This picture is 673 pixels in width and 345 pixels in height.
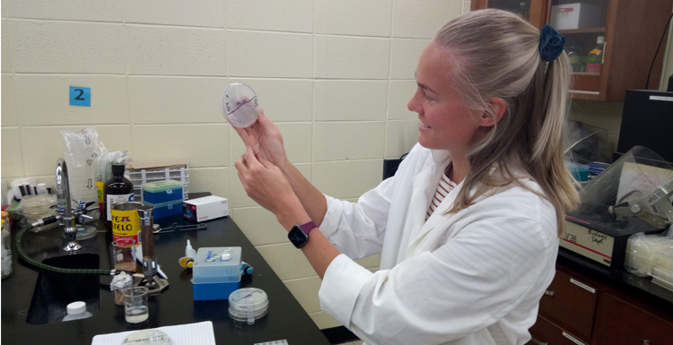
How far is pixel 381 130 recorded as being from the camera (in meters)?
2.65

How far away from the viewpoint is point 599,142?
2439mm

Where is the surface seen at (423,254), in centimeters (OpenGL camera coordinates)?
(19, -18, -100)

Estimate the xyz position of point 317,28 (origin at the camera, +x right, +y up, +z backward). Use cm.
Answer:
(-10, 76, -240)

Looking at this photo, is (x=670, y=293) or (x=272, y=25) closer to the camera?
(x=670, y=293)

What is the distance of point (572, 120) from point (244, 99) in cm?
204

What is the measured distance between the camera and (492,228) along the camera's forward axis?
965 millimetres

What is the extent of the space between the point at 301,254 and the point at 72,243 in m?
1.27

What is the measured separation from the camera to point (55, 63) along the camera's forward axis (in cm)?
199

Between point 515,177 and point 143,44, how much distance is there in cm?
179

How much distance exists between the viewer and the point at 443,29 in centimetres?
112

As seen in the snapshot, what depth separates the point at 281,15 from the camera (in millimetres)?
2314

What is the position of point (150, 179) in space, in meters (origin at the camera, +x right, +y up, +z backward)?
(-0.85, -0.03, -2.07)

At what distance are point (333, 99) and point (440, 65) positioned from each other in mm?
1441

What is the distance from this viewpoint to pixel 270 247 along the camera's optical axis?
256cm

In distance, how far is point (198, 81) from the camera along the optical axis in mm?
2227

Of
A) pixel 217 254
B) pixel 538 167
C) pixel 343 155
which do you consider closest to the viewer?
pixel 538 167

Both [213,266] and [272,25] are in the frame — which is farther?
[272,25]

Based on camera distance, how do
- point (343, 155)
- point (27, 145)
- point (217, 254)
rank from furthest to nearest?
1. point (343, 155)
2. point (27, 145)
3. point (217, 254)

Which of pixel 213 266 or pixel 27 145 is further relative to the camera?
pixel 27 145

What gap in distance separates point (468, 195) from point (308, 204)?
57cm

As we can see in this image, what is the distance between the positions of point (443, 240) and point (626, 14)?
1752 millimetres

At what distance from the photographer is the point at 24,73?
1.96 m
